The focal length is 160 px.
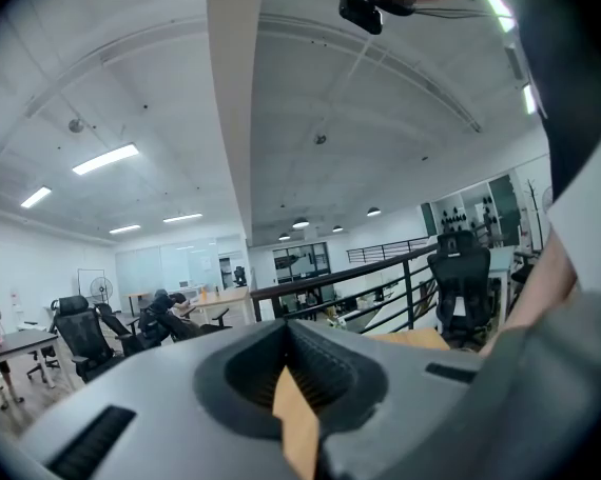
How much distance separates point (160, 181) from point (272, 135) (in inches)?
119.94

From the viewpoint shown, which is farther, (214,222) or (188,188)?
(214,222)

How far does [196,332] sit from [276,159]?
3622mm

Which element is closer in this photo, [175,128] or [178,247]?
[175,128]

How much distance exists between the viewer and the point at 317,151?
345.9 centimetres

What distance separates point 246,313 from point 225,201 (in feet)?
14.053

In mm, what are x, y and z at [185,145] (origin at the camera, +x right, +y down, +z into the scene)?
(-2186, -1839, 2349)

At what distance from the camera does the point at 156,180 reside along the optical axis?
2.923m

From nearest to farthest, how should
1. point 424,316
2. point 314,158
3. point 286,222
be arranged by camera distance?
1. point 424,316
2. point 314,158
3. point 286,222

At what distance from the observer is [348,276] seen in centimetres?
130.3

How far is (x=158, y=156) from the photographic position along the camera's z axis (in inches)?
90.07

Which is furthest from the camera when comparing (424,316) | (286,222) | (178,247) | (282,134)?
(286,222)

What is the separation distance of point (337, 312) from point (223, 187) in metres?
7.790

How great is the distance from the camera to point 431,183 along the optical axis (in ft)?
15.792

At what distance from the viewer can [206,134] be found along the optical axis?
90.39 inches

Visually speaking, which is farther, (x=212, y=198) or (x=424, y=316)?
(x=212, y=198)

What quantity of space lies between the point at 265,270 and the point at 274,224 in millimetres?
2132

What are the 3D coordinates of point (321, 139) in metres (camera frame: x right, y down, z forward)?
(0.333, -1.545, 2.209)

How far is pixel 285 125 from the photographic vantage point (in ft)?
8.297

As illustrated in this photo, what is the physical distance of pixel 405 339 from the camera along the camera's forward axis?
0.575m

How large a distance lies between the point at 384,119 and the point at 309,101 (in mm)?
1708

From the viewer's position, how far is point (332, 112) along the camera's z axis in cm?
239.7

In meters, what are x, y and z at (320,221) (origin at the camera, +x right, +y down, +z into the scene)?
(0.929, -0.877, 7.512)
